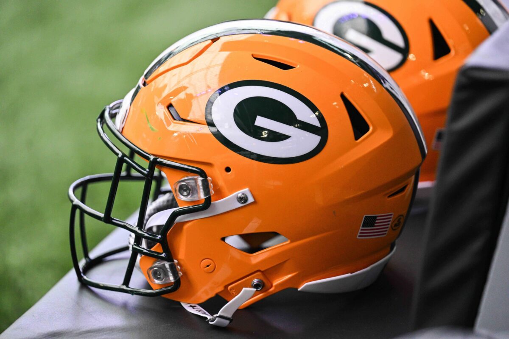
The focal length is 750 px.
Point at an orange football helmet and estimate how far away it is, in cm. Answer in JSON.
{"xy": [257, 167], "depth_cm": 69.4}
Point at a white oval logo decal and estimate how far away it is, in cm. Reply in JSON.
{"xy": [266, 122], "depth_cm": 68.6}
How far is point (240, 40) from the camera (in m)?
0.72
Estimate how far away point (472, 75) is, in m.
0.51
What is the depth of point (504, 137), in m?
0.52
